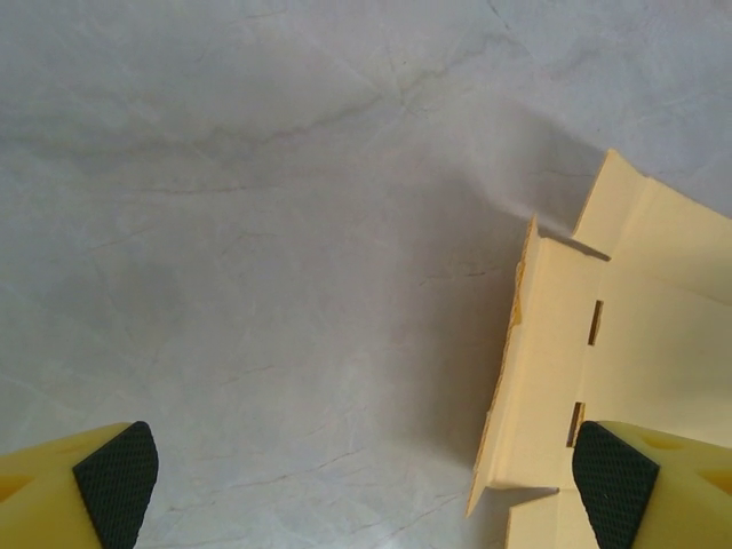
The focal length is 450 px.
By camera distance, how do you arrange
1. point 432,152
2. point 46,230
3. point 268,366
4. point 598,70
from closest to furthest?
point 46,230 < point 268,366 < point 432,152 < point 598,70

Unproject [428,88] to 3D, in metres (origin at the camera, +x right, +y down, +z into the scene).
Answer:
(0.026, -0.072, 0.172)

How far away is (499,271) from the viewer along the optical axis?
0.18 meters

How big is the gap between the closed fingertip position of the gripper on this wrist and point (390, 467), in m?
0.07

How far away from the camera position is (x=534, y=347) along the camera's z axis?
179mm

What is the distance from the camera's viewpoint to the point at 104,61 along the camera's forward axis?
0.12 metres

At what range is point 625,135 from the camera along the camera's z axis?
0.743 ft

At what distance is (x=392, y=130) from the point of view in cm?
16.4

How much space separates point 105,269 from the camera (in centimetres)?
12.1

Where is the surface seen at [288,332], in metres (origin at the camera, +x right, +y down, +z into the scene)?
(-0.022, 0.018, 0.143)

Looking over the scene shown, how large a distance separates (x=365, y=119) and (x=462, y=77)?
51mm

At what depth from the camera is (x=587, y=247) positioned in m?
0.20

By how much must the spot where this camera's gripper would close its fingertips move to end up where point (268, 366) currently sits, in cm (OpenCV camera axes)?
(-2.9, -0.7, 4.7)

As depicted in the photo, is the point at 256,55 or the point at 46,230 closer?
the point at 46,230

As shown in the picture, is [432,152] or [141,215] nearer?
[141,215]

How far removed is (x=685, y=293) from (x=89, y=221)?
0.871 ft

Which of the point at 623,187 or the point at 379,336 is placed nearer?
the point at 379,336

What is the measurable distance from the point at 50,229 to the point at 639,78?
0.27 meters

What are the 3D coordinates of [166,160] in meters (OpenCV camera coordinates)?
(-0.056, -0.033, 0.129)

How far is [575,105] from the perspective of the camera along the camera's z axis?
211 millimetres

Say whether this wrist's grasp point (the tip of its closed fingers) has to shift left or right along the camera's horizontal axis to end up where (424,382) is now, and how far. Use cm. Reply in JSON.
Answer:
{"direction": "right", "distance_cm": 2.3}

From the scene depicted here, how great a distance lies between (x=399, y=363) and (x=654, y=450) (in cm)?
9.3

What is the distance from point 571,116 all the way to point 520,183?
0.05 meters

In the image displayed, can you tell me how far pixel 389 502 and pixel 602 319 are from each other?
124mm

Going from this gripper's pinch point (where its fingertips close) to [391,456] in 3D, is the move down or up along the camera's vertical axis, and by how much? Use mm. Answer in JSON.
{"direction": "down", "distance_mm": 28}

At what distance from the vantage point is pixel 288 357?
0.467 ft

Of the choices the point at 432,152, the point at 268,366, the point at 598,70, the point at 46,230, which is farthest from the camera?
the point at 598,70
